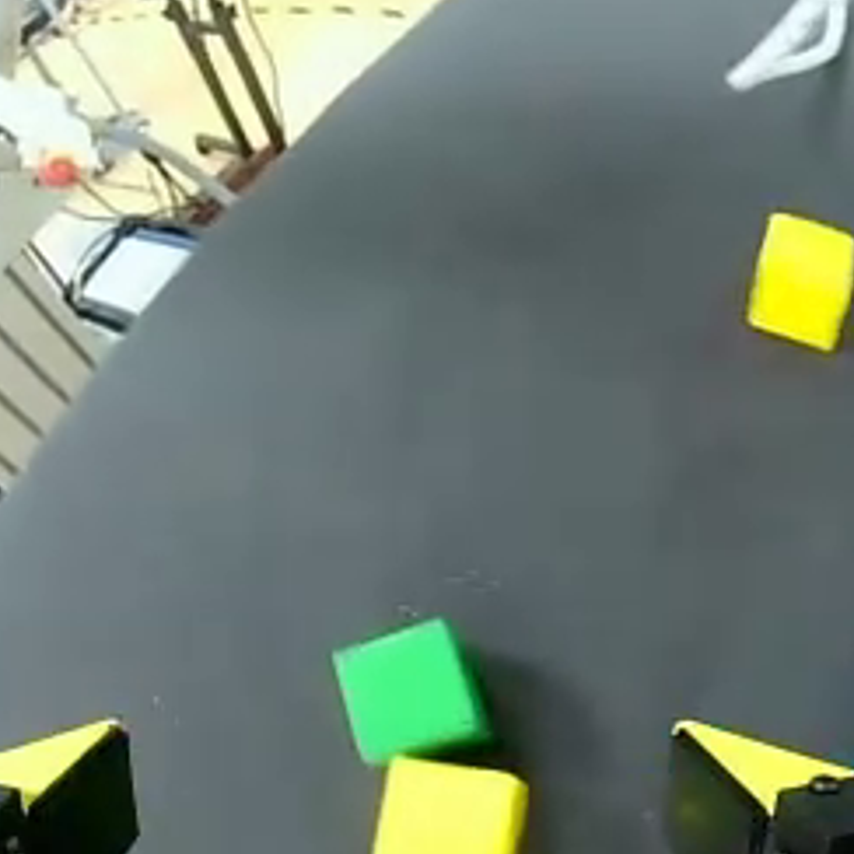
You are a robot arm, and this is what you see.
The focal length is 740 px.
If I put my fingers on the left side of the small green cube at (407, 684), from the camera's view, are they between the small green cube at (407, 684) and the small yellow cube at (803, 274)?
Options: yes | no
no
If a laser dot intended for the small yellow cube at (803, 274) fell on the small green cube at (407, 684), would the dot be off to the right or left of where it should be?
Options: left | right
left
